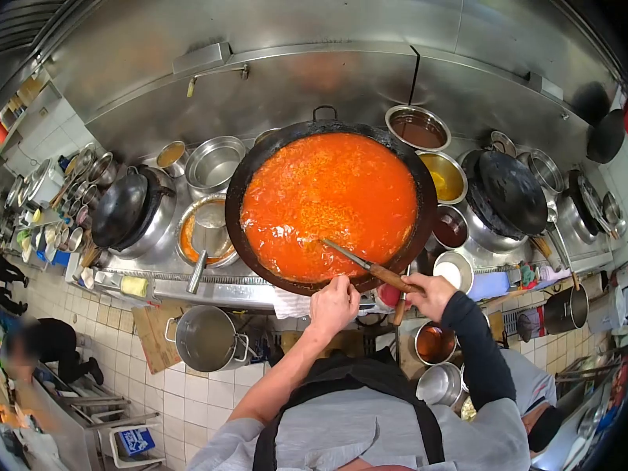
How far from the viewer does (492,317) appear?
143.0 cm

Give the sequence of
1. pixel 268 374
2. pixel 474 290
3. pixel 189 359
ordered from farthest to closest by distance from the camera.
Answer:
1. pixel 189 359
2. pixel 474 290
3. pixel 268 374

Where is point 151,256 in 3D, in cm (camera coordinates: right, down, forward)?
(-81.6, 10.8, 101.3)

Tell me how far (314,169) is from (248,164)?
0.781 feet

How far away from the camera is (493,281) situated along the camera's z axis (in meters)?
0.771

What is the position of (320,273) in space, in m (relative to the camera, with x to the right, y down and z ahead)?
(0.018, 0.110, 0.696)

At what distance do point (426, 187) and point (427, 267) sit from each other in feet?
1.065

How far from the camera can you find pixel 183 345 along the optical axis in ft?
3.039

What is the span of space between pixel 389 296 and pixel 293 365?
0.461 meters

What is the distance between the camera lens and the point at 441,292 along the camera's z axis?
391 millimetres

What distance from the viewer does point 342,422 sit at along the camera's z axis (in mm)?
241

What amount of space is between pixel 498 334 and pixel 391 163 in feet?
5.210

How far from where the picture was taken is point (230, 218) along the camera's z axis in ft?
2.333

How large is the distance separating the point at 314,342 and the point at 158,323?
1638mm

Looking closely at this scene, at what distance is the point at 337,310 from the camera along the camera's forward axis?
484 millimetres

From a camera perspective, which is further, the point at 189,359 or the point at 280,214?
the point at 189,359

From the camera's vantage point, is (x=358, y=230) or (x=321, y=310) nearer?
(x=321, y=310)

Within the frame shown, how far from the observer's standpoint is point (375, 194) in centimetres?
78.1

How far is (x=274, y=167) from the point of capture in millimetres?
851

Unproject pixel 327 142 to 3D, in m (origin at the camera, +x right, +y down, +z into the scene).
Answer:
(0.057, -0.361, 0.892)

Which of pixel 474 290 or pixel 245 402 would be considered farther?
pixel 474 290

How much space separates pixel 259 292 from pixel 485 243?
0.983 m

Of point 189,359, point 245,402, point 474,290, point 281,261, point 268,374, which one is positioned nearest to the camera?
point 245,402
